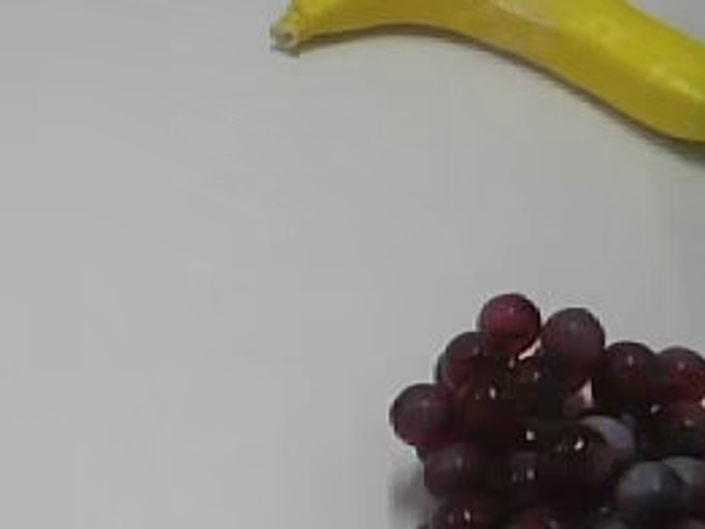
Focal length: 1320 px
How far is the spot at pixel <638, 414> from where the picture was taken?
0.404 m.
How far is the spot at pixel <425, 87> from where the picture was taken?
0.550 m.
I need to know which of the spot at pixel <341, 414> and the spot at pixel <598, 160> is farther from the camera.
The spot at pixel <598, 160>.
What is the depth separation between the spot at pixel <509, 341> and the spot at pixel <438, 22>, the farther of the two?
0.166 m.
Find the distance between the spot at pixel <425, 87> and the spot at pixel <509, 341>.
0.178 m.
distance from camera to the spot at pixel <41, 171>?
0.504 m.
